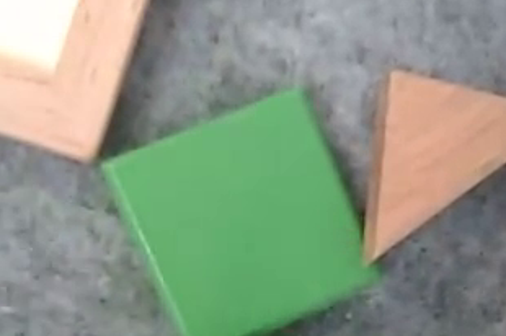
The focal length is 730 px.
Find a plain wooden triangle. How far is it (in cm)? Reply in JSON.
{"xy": [438, 141], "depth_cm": 12.6}
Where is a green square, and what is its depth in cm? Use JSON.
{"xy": [239, 224], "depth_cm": 11.9}
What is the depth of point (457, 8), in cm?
13.6
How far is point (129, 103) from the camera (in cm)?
12.4
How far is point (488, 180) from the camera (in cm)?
13.7
